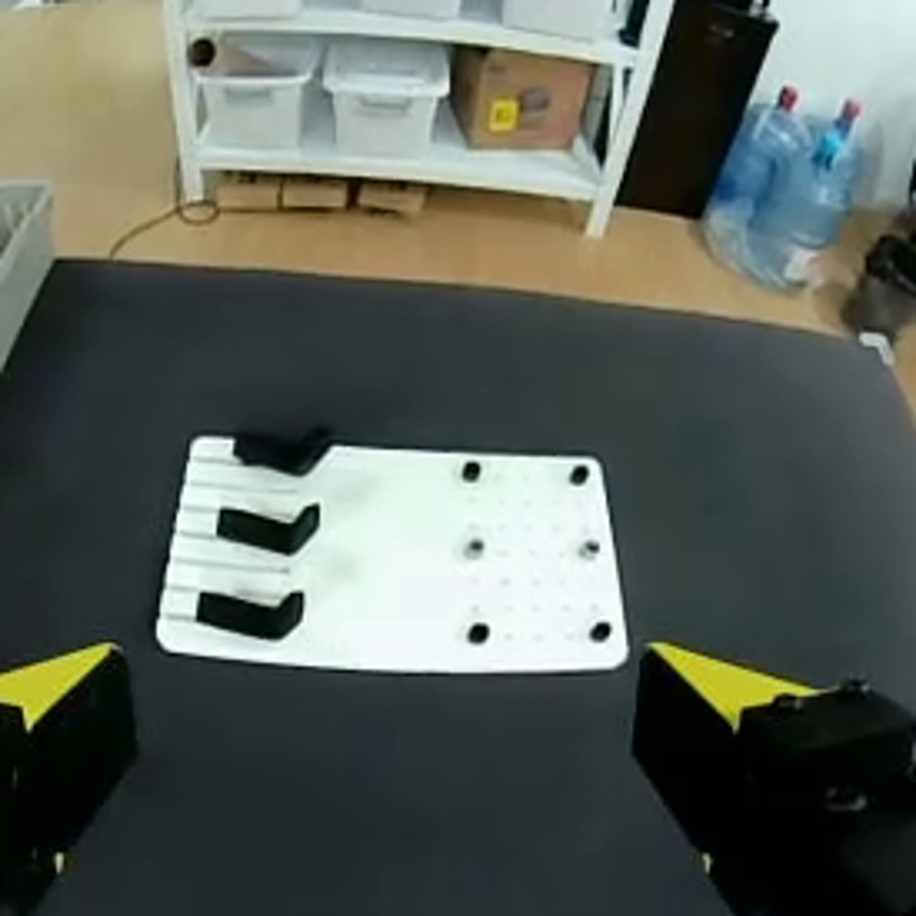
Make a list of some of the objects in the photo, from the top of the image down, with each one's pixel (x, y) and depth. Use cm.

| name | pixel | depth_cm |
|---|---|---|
| cardboard box | [497, 98] | 170.5 |
| blue water jug | [777, 134] | 171.5 |
| white metal shelf | [574, 174] | 181.7 |
| cardboard box | [294, 191] | 184.6 |
| cardboard box | [231, 191] | 185.5 |
| cardboard box | [381, 198] | 186.0 |
| white pegboard | [421, 561] | 45.1 |

